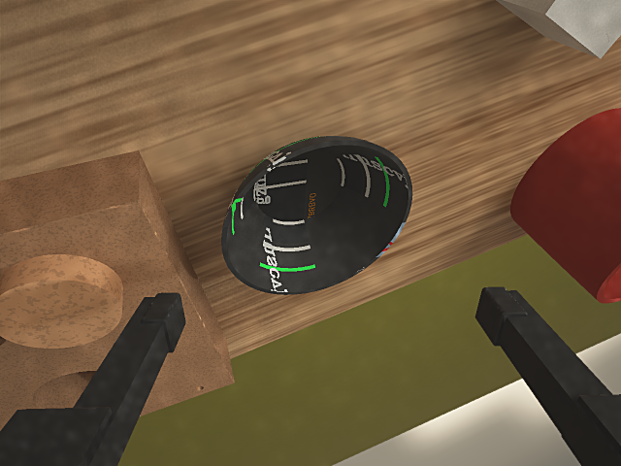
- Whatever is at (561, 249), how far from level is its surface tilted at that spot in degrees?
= 89
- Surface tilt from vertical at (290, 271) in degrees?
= 27
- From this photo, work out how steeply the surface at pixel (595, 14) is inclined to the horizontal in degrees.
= 0
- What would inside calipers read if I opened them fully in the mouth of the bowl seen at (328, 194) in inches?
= 4
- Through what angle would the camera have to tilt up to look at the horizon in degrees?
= 42
